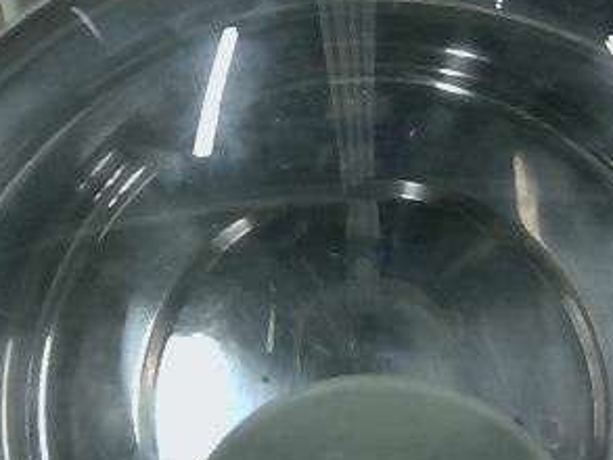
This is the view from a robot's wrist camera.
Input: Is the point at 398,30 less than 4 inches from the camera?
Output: No
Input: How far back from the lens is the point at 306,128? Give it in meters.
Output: About 0.256 meters
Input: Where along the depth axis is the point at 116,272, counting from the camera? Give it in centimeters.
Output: About 26.1 centimeters
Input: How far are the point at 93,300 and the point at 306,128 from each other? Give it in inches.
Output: About 2.9 inches
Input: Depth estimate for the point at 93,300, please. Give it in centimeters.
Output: About 25.8 centimeters
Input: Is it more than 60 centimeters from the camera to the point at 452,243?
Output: No
